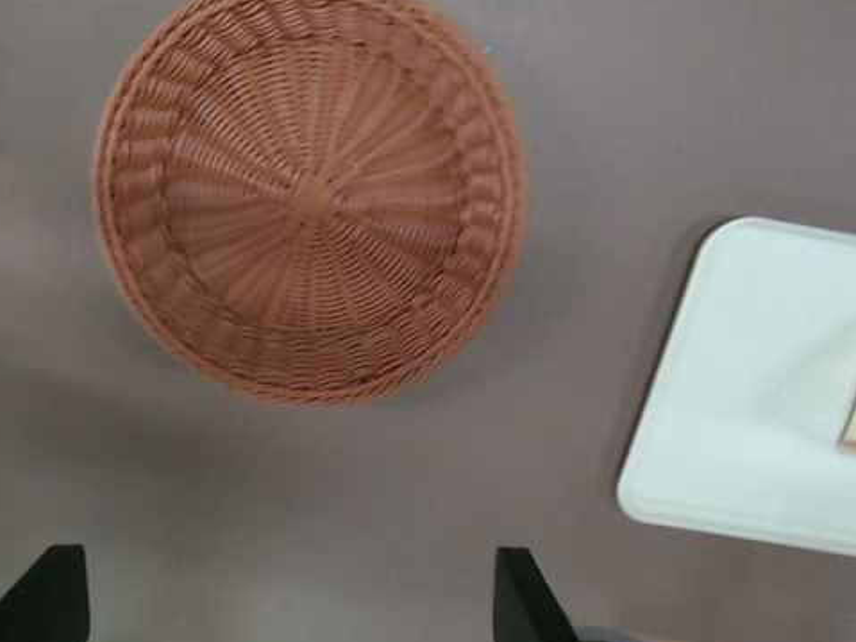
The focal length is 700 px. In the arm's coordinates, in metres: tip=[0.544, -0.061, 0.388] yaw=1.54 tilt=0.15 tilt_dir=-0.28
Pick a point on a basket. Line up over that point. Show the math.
Basket: pixel (310, 165)
Where the gripper would land: (347, 250)
Offset right in the picture ≈ -0.026 m
Offset up in the picture ≈ 0.062 m
Picture right, in the arm's axes = (cos(yaw), sin(yaw)) = (cos(1.54), sin(1.54)) = (0.031, 1.000)
Picture up, in the arm's axes = (-sin(yaw), cos(yaw)) = (-1.000, 0.031)
Move = offset right × picture right + offset up × picture up = -0.026 × (0.031, 1.000) + 0.062 × (-1.000, 0.031) = (-0.063, -0.024) m
Target = tip + move = (0.544, -0.061) + (-0.063, -0.024) = (0.481, -0.085) m
Length of the move = √((-0.063)² + (-0.024)²) = 0.067 m
Lined up before the move (within 0.02 m)? 0.067 ≥ 0.02, so no
